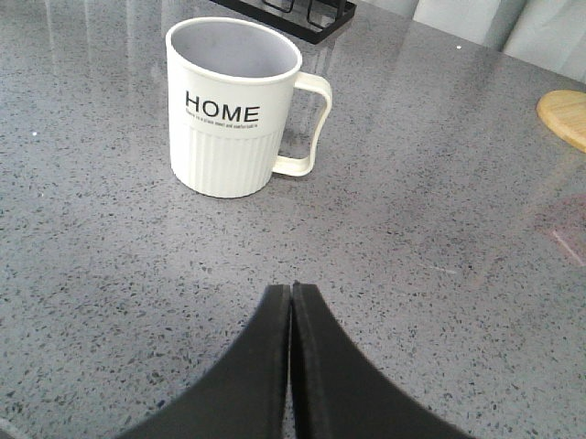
the spot at pixel (144, 316) camera depth: 24.2 centimetres.
point-to-point distance the spot at pixel (348, 381)–the spot at pixel (20, 24): 48.6 centimetres.
depth reading for the spot at pixel (325, 312): 9.6 centimetres.
the spot at pixel (20, 24) z distance from camera: 42.7 centimetres.
farther object (the spot at pixel (496, 248) | the spot at pixel (489, 369)): The spot at pixel (496, 248).
real distance the spot at pixel (143, 152) to the spot at pixel (325, 312): 27.3 centimetres.
